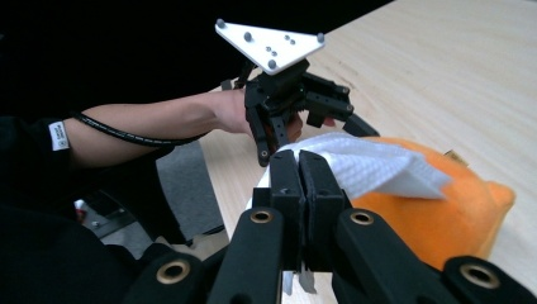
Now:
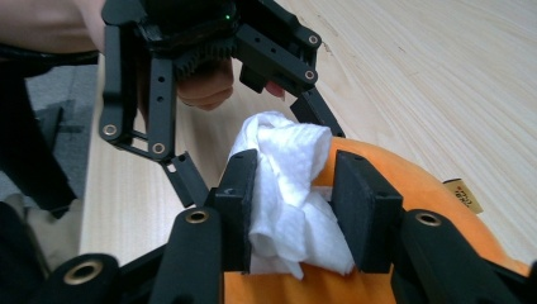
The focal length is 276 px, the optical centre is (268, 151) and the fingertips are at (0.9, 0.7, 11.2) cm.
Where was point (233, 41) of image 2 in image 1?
[305, 101]
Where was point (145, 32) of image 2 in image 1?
[267, 106]
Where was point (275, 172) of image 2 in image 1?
[335, 171]
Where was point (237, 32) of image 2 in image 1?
[306, 96]
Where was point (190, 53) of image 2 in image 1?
[286, 111]
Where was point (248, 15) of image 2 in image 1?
[309, 87]
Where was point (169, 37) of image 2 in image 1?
[278, 106]
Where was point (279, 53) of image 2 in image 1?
[330, 101]
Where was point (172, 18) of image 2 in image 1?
[277, 97]
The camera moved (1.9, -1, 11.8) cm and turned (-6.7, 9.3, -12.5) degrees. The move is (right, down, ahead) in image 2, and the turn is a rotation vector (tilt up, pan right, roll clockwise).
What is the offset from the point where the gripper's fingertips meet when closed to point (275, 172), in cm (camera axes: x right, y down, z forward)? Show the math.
In image 1: (335, 171)
Lens distortion: small, but the parallax is too slight for a reliable depth
Estimated depth ≈ 9.0 cm
Right of the camera = (x − centre x) × depth / focal length = (275 − 268) × 9.0 / 276 = 0.2 cm
Down from the camera = (y − centre y) × depth / focal length = (172 − 151) × 9.0 / 276 = 0.7 cm
From the fingertips = (right, down, depth) − fingertips = (0.2, 0.7, 9.0) − (0.9, 0.7, 11.2) = (-0.7, 0.0, -2.2) cm
Would the fingertips close on that exact spot? yes
